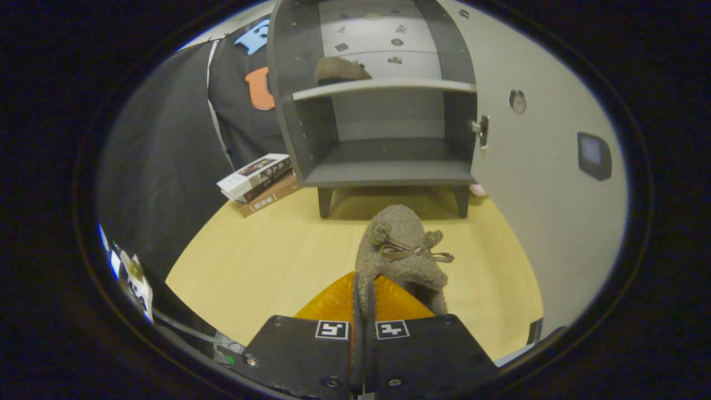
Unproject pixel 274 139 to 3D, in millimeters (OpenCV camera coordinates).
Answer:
(-423, -384, 767)

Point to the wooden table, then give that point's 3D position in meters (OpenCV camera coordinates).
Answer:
[267, 261], at (-0.200, 0.133, 0.339)

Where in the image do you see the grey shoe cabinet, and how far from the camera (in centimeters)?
(384, 111), 49.5 centimeters

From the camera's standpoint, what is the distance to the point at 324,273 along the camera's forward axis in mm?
308

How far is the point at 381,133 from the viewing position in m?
0.544

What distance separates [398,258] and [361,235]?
0.856ft

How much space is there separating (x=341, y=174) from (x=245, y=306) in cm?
35.8

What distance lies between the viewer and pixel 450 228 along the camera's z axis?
0.382 metres

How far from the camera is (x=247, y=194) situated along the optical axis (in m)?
0.490

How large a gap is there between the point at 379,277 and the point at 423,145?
454 mm

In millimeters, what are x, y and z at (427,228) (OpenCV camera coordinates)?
(151, 55, 389)

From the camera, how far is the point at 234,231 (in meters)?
0.439

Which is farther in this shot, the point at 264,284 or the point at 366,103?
the point at 366,103

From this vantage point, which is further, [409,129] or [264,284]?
[409,129]

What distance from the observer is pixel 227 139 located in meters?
0.785

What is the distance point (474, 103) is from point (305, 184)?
39.7 centimetres

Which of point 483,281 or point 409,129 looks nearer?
point 483,281

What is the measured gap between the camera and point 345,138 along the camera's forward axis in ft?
1.872

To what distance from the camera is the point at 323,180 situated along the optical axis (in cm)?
35.3

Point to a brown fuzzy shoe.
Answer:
(402,253)
